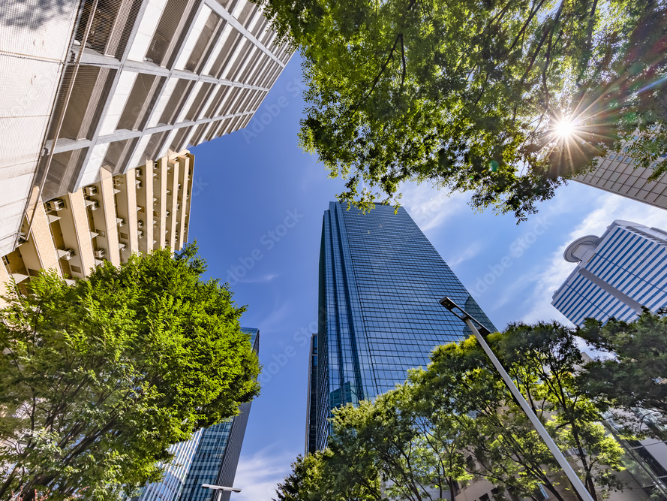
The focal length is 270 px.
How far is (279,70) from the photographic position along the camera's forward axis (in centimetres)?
3114

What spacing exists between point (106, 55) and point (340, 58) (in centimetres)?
896

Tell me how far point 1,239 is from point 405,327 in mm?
58669

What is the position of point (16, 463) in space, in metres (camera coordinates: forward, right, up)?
(6.25, -7.49, -5.01)

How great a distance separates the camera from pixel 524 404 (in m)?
6.84

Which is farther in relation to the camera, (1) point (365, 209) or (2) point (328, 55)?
(1) point (365, 209)

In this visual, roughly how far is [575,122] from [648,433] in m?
11.8

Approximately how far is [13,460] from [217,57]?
64.3ft

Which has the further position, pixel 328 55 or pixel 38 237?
pixel 38 237

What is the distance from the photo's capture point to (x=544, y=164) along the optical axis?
311 inches

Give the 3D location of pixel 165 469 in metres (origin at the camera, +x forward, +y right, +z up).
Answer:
(9.14, -5.74, -7.47)

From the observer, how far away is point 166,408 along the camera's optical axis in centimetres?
801

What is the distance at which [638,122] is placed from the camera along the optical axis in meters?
6.09

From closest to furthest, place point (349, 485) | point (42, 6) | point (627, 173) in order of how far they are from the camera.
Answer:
point (42, 6), point (349, 485), point (627, 173)

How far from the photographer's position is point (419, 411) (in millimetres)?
13673

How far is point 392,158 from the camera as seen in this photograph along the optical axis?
8672mm

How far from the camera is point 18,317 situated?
7493 mm

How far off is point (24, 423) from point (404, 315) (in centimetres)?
6012

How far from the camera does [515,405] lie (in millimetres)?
12547

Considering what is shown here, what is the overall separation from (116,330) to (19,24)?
24.7 feet

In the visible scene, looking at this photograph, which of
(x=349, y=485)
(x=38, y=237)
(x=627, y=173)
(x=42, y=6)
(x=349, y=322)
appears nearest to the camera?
(x=42, y=6)

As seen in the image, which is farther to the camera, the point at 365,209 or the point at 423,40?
the point at 365,209

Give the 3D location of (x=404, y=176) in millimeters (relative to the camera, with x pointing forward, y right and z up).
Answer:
(8867, 2281, 2383)
